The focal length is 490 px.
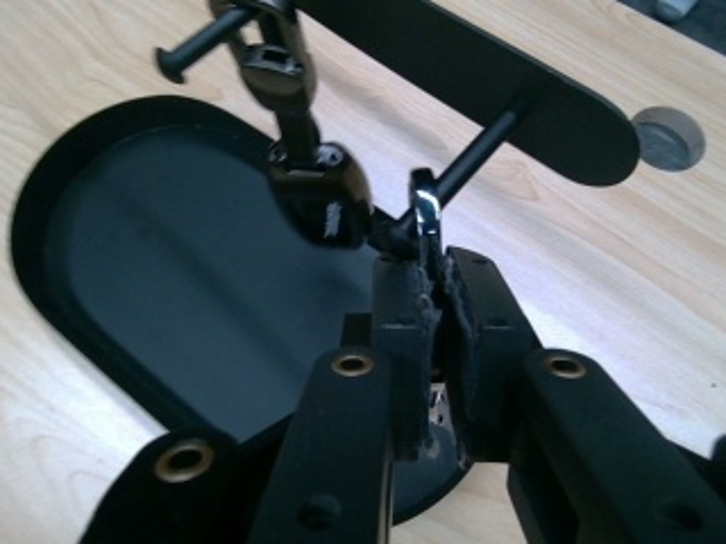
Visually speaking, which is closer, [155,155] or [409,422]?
[409,422]

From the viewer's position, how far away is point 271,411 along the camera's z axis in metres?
0.269

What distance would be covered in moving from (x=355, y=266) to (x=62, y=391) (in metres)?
0.177

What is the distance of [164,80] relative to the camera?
0.348 metres

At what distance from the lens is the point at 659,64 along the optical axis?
0.328m

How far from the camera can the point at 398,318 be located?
0.081 meters

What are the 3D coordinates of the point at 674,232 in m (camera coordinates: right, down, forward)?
(0.190, -0.024, 0.289)

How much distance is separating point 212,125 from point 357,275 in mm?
135

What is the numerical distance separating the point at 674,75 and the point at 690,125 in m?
0.040

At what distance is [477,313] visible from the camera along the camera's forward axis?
8.0cm

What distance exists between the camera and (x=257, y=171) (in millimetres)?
316

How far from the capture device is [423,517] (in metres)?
0.247

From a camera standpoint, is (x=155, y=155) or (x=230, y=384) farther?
(x=155, y=155)

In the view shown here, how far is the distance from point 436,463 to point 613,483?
0.218 m

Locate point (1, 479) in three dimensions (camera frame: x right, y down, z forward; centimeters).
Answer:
(-19.0, 10.9, 26.8)

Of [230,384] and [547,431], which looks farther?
[230,384]

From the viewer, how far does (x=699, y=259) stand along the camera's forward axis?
0.927 feet
